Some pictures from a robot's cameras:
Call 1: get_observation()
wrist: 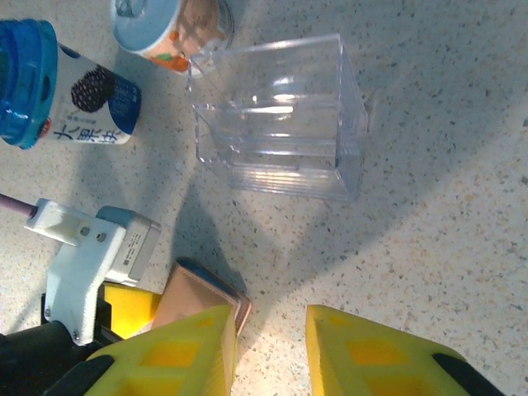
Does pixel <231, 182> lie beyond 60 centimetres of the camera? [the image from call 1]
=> No
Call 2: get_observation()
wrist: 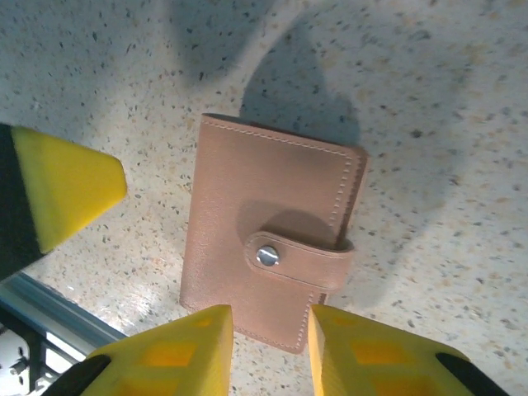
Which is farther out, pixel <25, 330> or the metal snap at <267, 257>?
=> Pixel <25, 330>, I'd say.
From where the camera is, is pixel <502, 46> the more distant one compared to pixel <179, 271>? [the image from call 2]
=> No
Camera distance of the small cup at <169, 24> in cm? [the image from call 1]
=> The small cup at <169, 24> sits about 22.1 centimetres away.
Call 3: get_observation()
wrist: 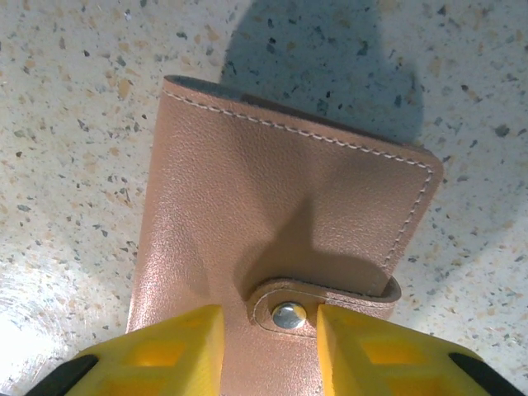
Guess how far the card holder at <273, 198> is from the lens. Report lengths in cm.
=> The card holder at <273, 198> sits about 8.0 centimetres away.
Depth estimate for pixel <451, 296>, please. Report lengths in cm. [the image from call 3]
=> Somewhere near 11.3 centimetres.
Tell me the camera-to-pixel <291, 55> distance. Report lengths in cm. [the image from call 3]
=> Its depth is about 8.7 centimetres.
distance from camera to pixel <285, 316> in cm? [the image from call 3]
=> About 9.0 centimetres.
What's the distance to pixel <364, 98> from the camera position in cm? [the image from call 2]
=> Roughly 13.4 centimetres.
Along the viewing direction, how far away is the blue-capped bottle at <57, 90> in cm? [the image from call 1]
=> It's roughly 24.6 centimetres from the lens.
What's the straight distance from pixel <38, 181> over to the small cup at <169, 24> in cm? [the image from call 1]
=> Just about 32.1 centimetres.
